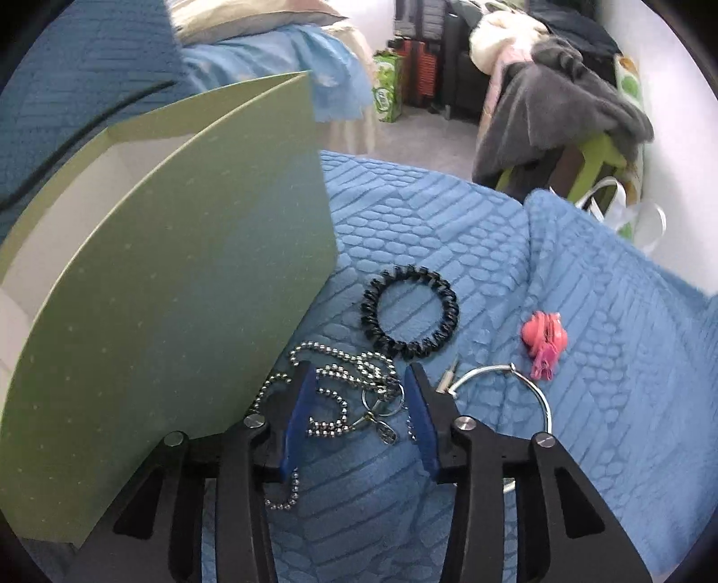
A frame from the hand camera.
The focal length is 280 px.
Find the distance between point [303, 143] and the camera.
8.5 cm
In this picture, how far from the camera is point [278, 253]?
9.8 cm
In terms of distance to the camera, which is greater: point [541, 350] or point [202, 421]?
Point [541, 350]
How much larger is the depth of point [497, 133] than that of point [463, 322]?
42.2 cm
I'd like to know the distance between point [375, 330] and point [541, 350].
8.3 cm
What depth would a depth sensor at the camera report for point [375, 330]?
13.5 cm
